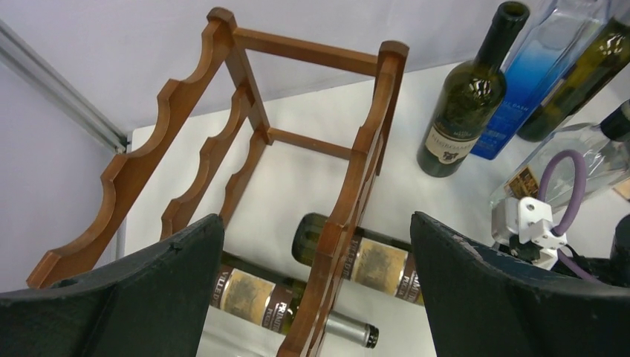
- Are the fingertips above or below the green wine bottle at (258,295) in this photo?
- The fingertips appear above the green wine bottle at (258,295) in the photo.
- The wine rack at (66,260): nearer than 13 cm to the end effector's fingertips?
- No.
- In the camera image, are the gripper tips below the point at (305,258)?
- No.
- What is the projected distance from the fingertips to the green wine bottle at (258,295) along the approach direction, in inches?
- 2.6 in more.
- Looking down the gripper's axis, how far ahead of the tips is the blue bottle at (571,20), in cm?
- I'd say 25.2 cm.
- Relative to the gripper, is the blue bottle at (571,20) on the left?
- No.
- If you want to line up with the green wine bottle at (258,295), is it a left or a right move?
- Left for the green wine bottle at (258,295).
